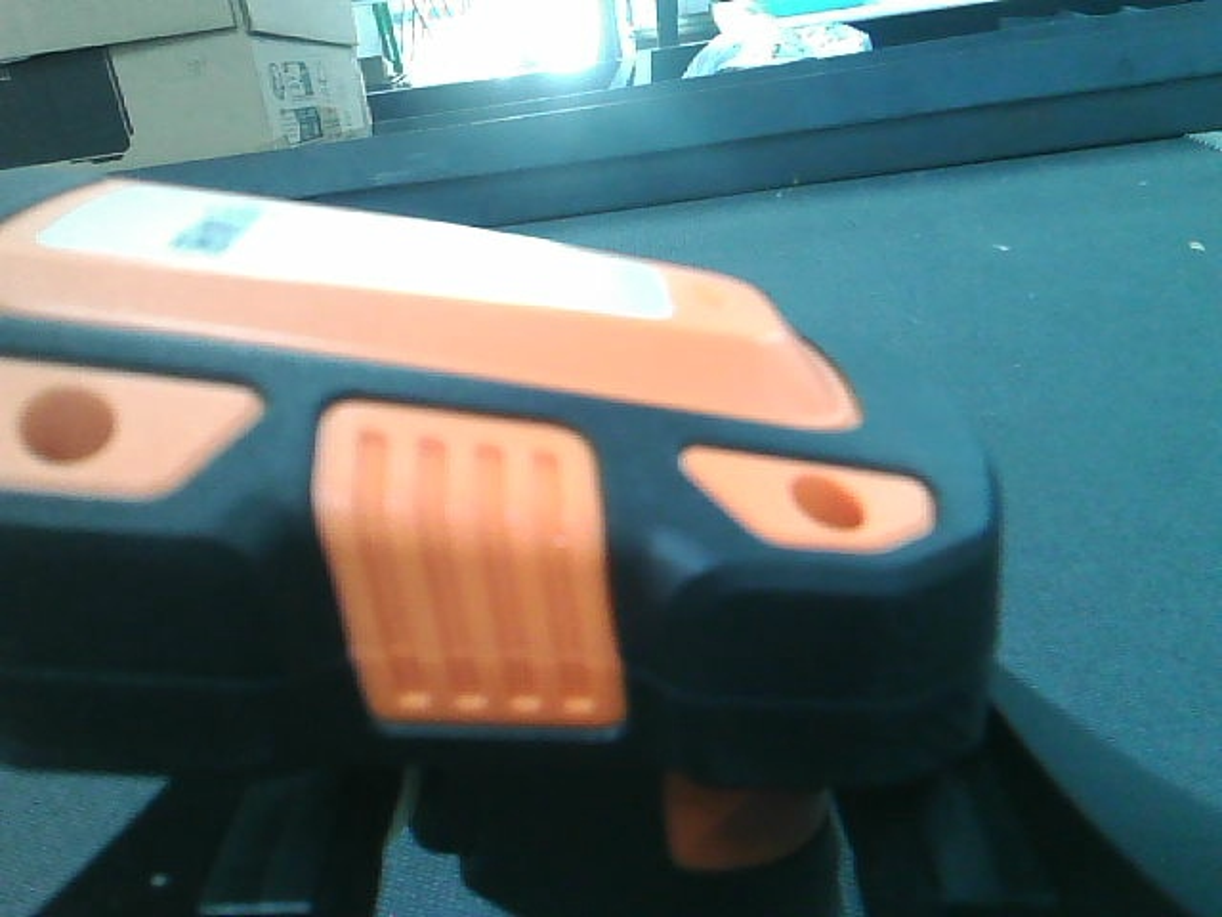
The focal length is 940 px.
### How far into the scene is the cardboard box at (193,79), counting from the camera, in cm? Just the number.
73.3

